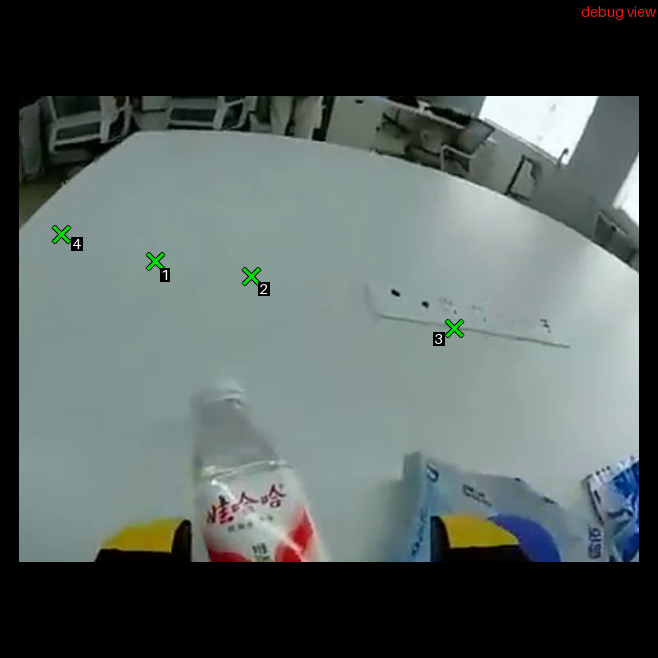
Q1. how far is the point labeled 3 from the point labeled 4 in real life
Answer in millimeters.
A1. 461mm.

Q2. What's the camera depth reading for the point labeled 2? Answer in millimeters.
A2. 310mm.

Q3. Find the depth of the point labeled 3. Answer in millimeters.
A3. 328mm.

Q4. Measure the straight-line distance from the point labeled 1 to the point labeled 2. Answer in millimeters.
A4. 98mm.

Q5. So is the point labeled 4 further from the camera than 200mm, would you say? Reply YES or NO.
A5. YES.

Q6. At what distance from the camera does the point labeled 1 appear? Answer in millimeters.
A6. 299mm.

